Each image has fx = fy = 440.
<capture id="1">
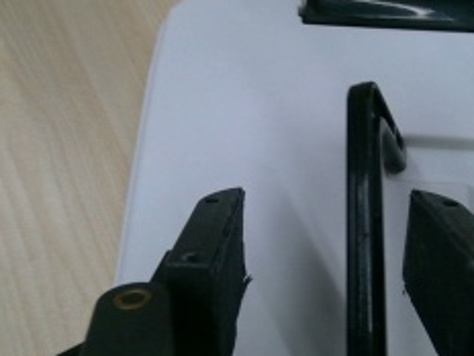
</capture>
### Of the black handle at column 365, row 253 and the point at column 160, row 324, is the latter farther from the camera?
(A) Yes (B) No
B

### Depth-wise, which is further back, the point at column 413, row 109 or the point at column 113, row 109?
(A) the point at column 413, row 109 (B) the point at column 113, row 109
B

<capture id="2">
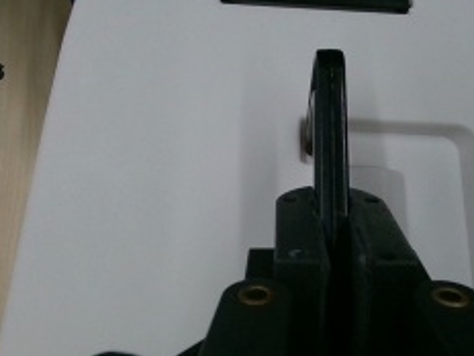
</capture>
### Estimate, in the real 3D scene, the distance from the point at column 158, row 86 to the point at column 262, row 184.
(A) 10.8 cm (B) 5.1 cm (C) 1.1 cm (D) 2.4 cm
B

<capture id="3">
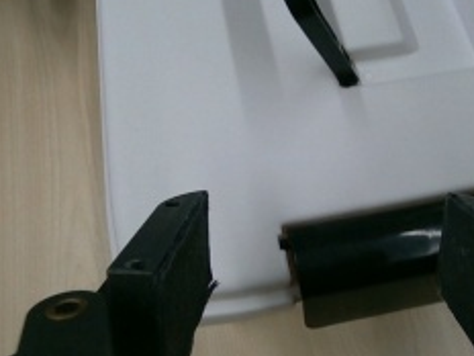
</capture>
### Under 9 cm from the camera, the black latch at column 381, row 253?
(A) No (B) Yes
A

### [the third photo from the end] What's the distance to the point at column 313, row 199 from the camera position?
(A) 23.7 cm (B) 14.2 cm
B

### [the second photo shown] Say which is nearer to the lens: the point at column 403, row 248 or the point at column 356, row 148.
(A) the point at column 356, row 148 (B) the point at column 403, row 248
B

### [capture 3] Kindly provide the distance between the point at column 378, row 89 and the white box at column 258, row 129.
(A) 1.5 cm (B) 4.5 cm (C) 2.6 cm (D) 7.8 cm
B

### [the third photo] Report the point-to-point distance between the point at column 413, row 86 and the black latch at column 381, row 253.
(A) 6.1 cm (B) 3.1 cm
A

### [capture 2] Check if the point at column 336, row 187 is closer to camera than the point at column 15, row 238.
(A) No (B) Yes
B

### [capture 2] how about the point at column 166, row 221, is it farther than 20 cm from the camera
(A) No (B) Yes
A

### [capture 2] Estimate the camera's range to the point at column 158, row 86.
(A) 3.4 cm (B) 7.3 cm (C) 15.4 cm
C

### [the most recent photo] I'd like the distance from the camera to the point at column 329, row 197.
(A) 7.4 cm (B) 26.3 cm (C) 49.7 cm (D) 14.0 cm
D

